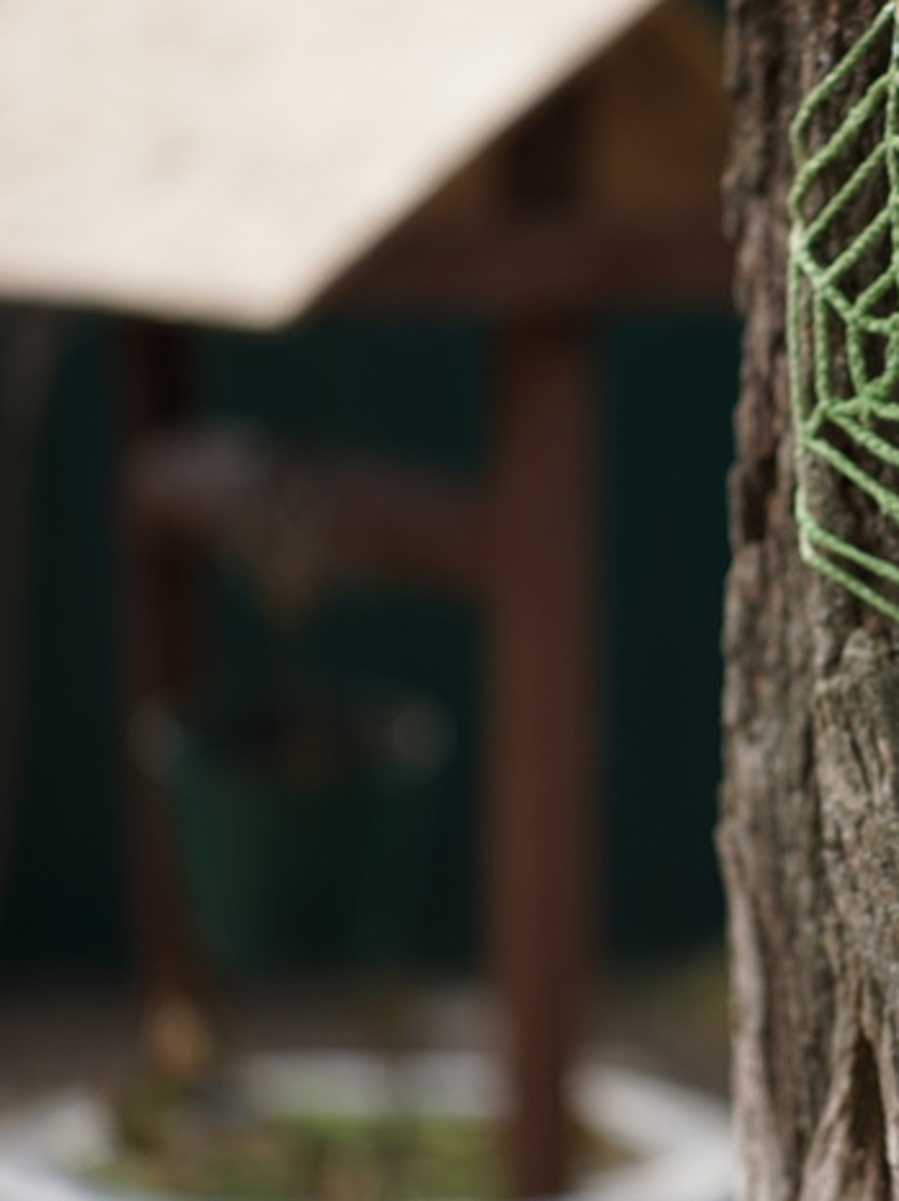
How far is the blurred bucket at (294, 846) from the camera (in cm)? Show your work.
Endpoints: (141, 751), (450, 751)
Real size ≈ 19.2 cm
Apparent size = 450 − 141 = 309 px
Focal length ≈ 4610 px
Distance from the camera = focal length × real size / apparent size = 4610 × 19.2 / 309 = 286.4 cm
